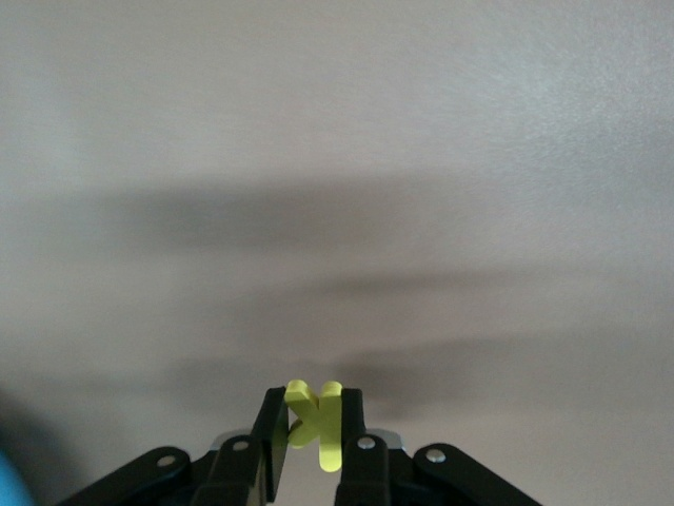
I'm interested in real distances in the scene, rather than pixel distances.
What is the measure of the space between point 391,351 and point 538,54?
130mm

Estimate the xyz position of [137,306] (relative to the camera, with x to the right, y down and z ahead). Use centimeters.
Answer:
(-9.5, 2.3, 19.0)

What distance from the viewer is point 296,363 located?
0.188 meters

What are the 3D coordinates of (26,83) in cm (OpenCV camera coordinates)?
(-13.2, -7.3, 17.1)

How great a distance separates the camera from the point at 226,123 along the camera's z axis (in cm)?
16.5

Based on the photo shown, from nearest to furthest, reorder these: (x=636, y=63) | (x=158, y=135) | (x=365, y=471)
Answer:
(x=365, y=471) < (x=636, y=63) < (x=158, y=135)

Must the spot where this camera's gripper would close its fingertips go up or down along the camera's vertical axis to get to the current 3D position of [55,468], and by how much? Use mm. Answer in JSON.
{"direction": "down", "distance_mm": 51}

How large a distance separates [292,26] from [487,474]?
0.161 meters

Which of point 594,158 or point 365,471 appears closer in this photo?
point 365,471

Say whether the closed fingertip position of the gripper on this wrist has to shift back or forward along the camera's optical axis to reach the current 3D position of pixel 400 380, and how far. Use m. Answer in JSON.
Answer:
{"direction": "forward", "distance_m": 0.020}

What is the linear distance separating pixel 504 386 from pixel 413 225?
0.083 m

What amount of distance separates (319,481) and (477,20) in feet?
0.700

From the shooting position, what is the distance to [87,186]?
7.02 inches

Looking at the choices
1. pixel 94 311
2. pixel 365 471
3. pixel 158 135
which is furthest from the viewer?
pixel 94 311

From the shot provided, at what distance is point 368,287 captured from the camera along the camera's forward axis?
0.175 meters

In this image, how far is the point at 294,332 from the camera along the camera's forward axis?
0.184 meters

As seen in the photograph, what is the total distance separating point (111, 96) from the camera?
16.8 centimetres

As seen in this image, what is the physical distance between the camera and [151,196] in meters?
0.176

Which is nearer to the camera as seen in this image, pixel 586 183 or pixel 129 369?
pixel 586 183

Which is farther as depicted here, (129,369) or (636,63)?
(129,369)

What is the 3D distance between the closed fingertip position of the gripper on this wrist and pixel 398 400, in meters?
0.043

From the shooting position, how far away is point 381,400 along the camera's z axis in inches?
7.38

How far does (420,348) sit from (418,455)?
0.237ft

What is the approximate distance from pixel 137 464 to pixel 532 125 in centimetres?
17.1

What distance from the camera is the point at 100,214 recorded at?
0.181 m

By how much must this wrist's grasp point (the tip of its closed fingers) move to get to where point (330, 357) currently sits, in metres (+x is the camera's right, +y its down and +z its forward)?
(0.006, -0.017, 0.021)

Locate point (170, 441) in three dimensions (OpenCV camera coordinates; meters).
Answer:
(-0.087, 0.093, 0.206)
